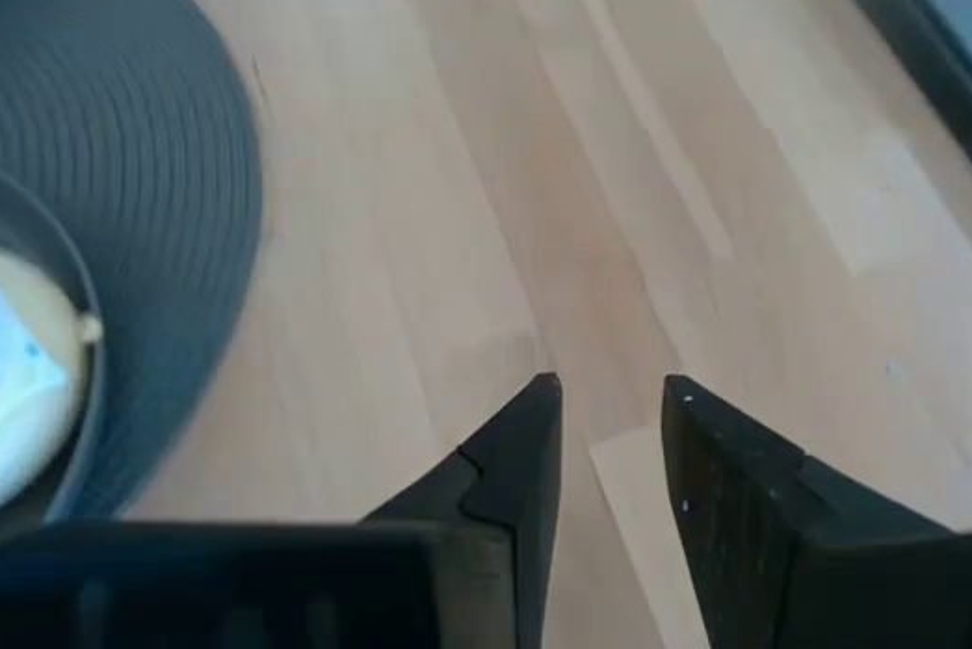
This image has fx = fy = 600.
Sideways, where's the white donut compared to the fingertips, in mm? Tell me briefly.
Estimate: 152 mm left.

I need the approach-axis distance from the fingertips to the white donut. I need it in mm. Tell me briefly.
Close to 50 mm.

